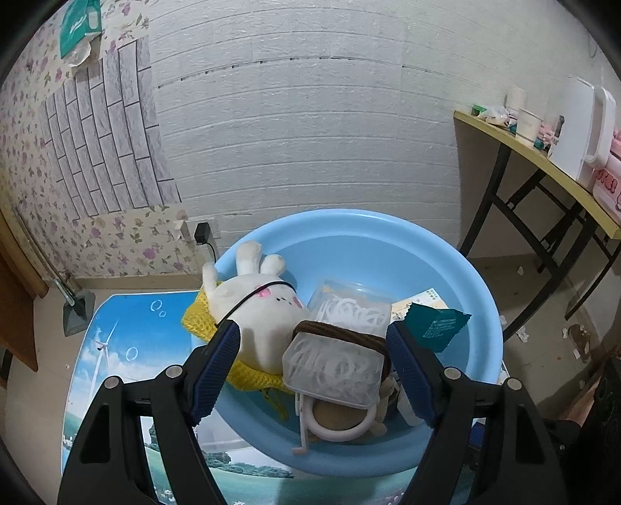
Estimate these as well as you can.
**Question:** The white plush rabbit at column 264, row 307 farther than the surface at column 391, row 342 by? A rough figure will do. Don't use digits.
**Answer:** four centimetres

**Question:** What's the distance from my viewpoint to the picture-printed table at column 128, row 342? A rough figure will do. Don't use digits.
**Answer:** twenty-three centimetres

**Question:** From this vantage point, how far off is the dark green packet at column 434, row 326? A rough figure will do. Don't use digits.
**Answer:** sixteen centimetres

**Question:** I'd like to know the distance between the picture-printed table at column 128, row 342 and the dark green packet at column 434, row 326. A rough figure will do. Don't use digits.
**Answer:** thirty-five centimetres

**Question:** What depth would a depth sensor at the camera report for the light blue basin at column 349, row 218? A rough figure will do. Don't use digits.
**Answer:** twenty-six centimetres

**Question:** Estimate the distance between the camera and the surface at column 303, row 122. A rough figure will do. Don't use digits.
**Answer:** fifty-seven centimetres

